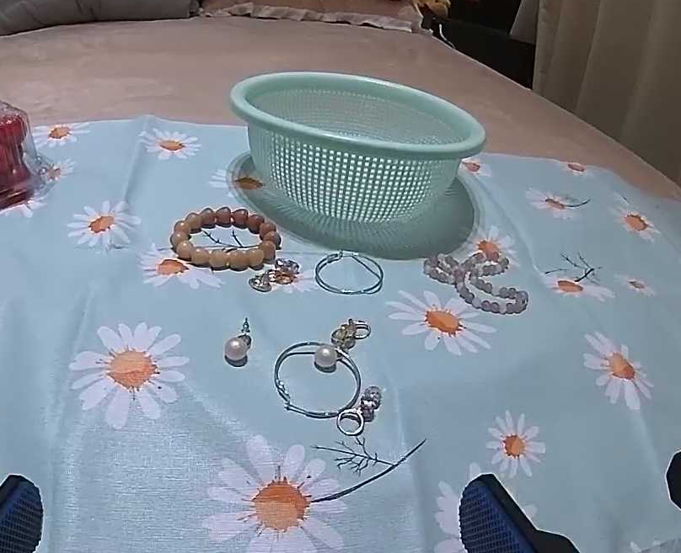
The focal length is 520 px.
What's the distance from my viewpoint to the surface at <43, 39>, in millimetres? Just the number.
Answer: 982
Distance of the surface at <142, 443> from the lens, in millimetres? Just the number.
Answer: 211
Which is further into the scene, the surface at <588, 509> or the surface at <642, 185>?
Answer: surface at <642, 185>
Going by depth from the camera, is the pearl earring @ <236, 348> the nearer one relative to the surface at <163, 33>?
Answer: Yes
Is the camera more than 240 millimeters away from the surface at <676, 234>?
Answer: Yes
If I'm looking through this camera, how far away is the surface at <93, 518>, in millimetres? Just the number.
Answer: 181
From the pearl earring @ <236, 348>, how far is the surface at <43, 39>, in millimetres? Just the number.
Answer: 1127
